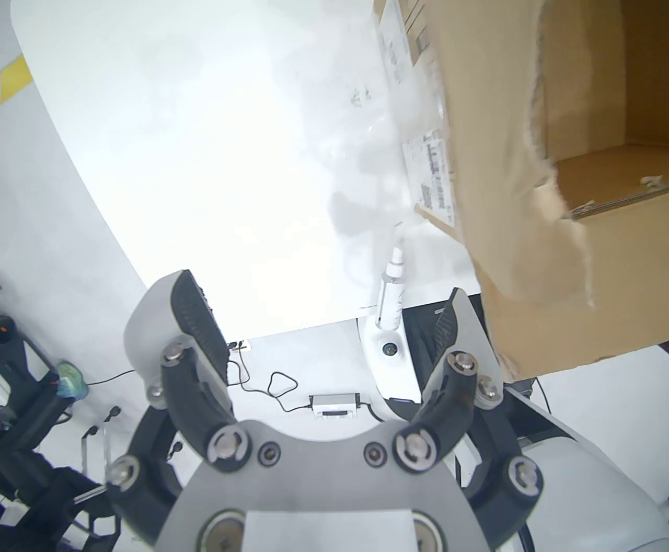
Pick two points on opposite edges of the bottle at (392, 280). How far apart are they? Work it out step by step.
True span: about 13.9 cm
Opposite edges: (386, 330), (398, 243)
Apparent span = sqrt((398 - 386)^2 + (330 - 243)^2) = 88 px
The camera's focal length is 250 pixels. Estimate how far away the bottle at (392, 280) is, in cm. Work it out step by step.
Depth = focal length * true span / apparent span = 250 * 13.9 / 88 = 39.5 cm
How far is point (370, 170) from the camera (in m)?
0.331
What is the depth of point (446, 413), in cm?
6.9
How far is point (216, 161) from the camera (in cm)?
33.2
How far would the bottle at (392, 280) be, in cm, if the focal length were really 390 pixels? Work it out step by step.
Depth = focal length * true span / apparent span = 390 * 13.9 / 88 = 61.6 cm
